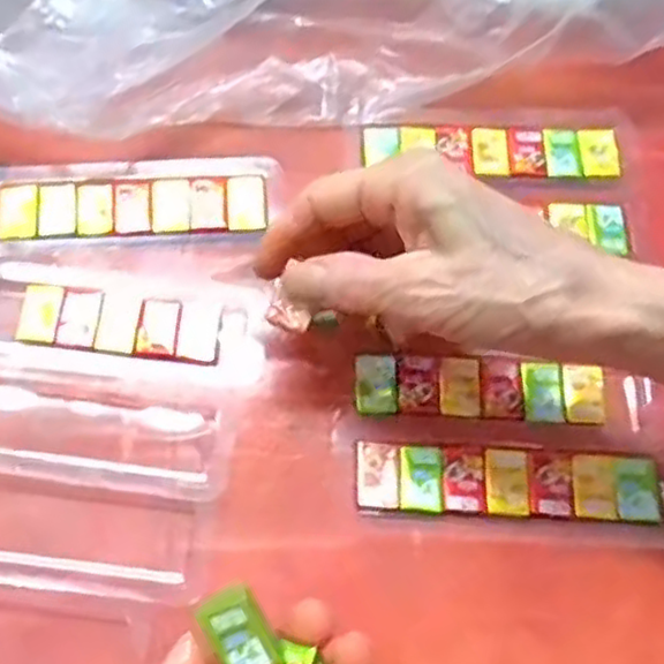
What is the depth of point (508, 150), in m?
0.376
